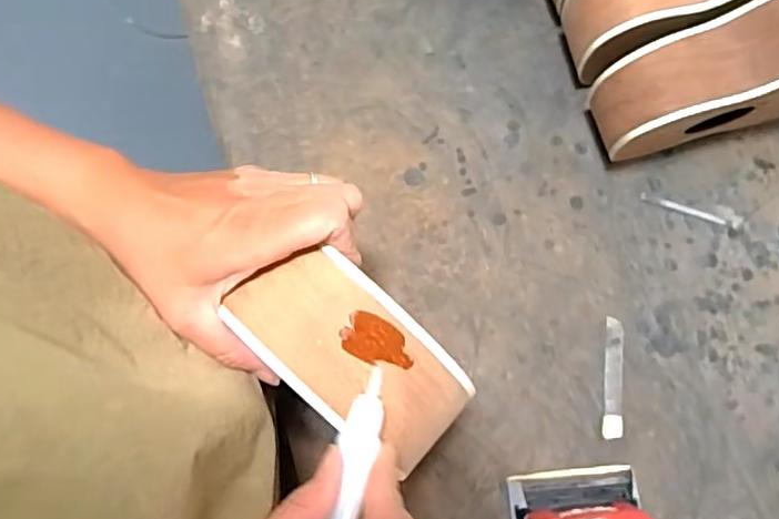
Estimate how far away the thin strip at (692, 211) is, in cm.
58.5
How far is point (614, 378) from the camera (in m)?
0.557
